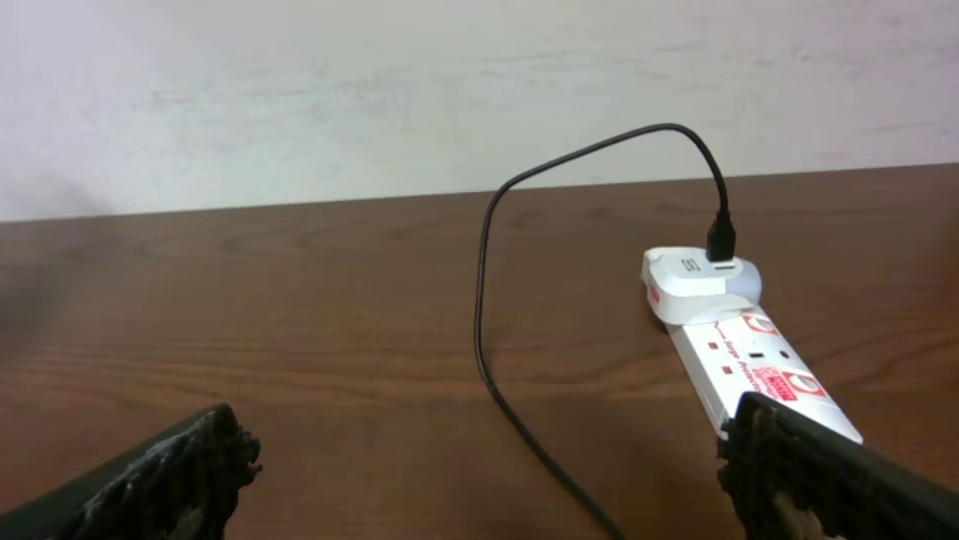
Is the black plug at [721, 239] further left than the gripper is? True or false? False
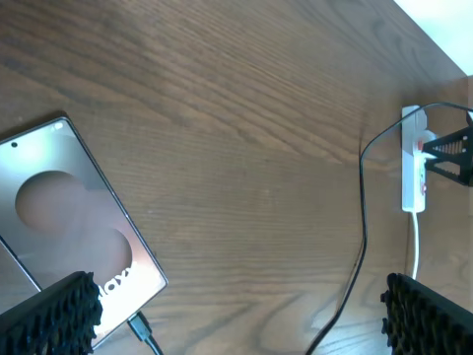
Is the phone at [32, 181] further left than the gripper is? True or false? True
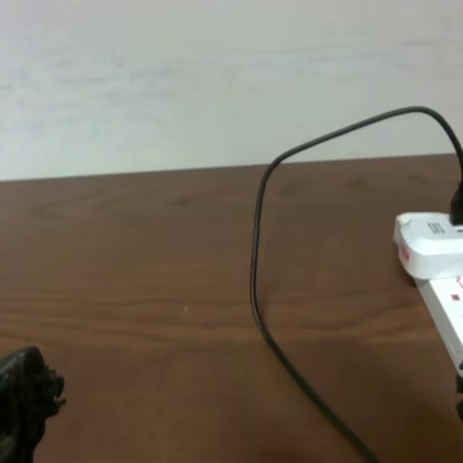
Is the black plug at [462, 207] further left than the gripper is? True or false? False
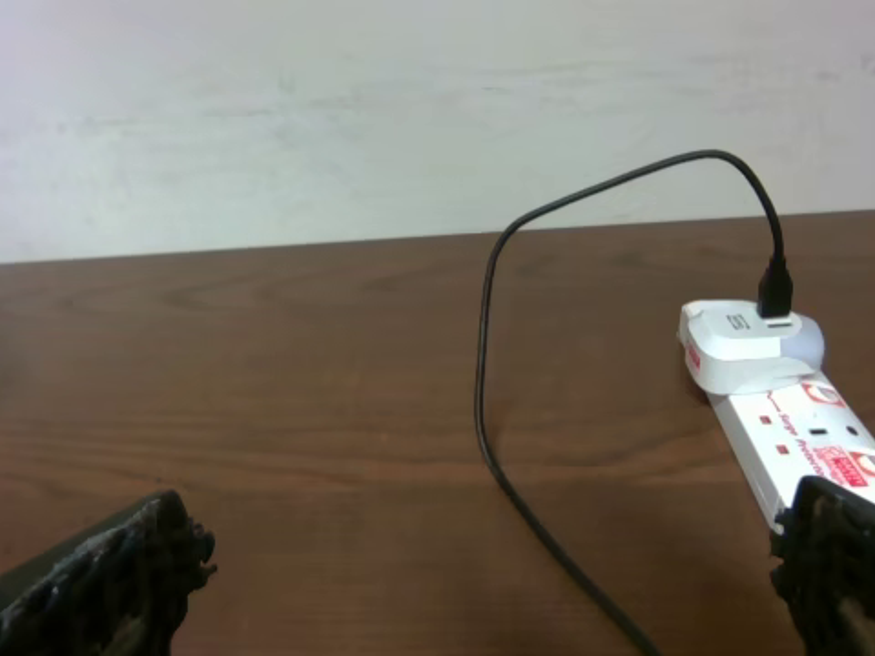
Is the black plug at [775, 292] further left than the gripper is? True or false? False
